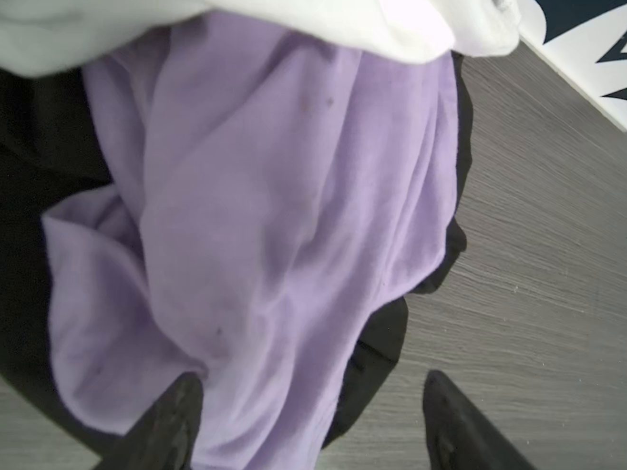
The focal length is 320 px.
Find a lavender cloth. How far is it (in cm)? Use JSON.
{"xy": [272, 214], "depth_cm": 11.0}
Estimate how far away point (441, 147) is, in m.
0.185
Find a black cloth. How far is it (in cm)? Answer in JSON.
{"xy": [5, 148], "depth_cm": 10.6}
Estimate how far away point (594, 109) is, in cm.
36.1
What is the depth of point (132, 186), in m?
0.117
